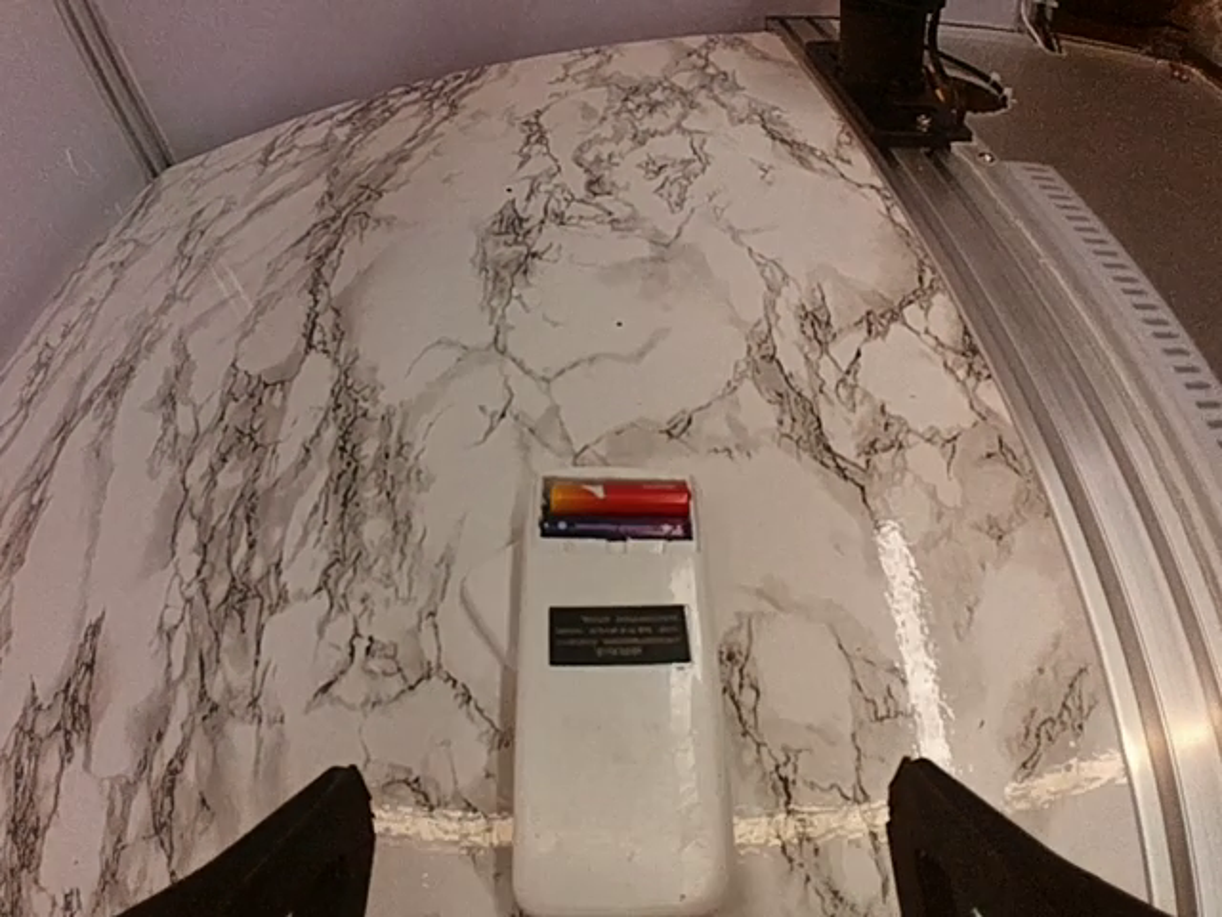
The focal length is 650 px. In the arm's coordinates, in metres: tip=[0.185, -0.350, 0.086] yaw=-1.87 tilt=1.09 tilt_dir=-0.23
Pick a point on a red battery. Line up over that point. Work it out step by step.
Red battery: pixel (566, 497)
Spot straight below the gripper: (662, 839)
Offset right in the picture: about -0.026 m
Offset up in the picture: about 0.101 m
Picture right, in the arm's axes = (cos(yaw), sin(yaw)) = (cos(-1.87), sin(-1.87)) = (-0.295, -0.956)
Picture up, in the arm's axes = (-sin(yaw), cos(yaw)) = (0.956, -0.295)
Move = offset right * picture right + offset up * picture up = -0.026 * (-0.295, -0.956) + 0.101 * (0.956, -0.295) = (0.104, -0.005) m
New position = tip + move = (0.185, -0.350) + (0.104, -0.005) = (0.289, -0.355) m
Distance to move = sqrt(0.104^2 + (-0.005)^2) = 0.104 m
Lined up already (within 0.02 m)? 0.104 >= 0.02, so no
